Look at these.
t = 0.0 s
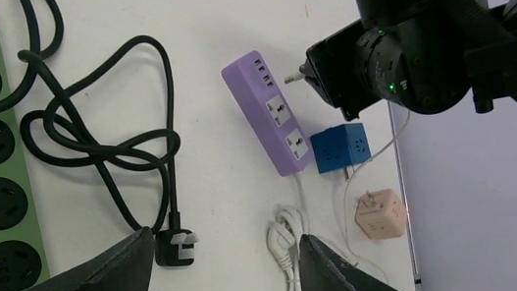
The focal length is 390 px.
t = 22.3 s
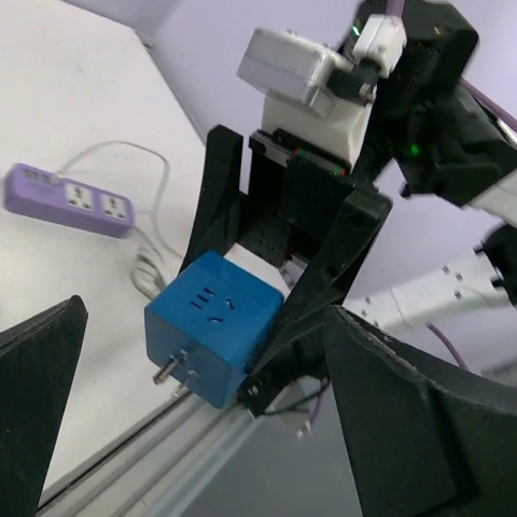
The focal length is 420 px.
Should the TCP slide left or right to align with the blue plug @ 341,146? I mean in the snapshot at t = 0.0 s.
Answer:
right
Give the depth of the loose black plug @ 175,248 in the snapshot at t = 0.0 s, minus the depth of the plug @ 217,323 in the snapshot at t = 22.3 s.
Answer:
13.5 centimetres
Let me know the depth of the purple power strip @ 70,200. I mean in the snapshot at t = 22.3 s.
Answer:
approx. 49.9 centimetres
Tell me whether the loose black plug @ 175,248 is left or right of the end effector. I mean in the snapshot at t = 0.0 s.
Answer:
left
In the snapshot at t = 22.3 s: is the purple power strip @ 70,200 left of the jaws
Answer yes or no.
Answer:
yes
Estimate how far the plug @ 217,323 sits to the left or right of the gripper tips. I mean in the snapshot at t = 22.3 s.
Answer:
right: 0.4 centimetres
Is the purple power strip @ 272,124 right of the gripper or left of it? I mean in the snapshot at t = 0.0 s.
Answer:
right
